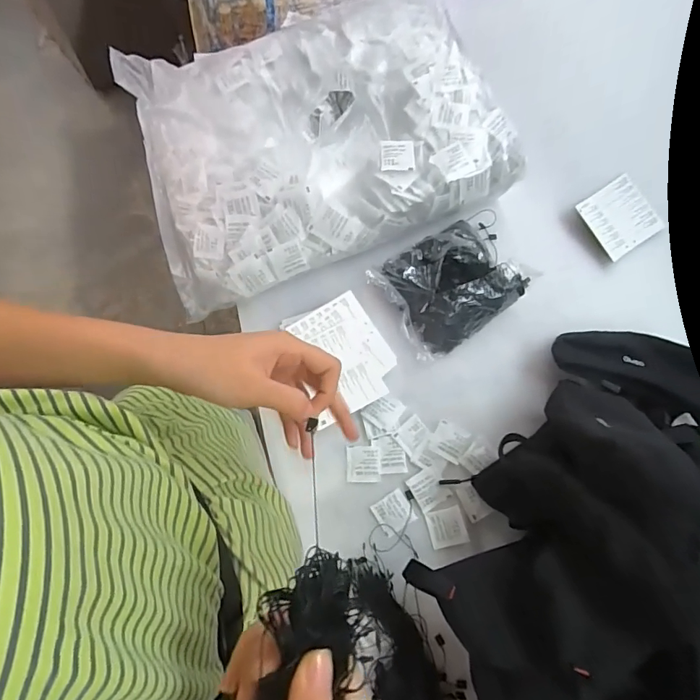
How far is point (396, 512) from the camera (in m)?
0.502
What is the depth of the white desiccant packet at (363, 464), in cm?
51.7
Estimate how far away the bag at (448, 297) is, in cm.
55.2
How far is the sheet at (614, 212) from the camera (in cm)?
59.8
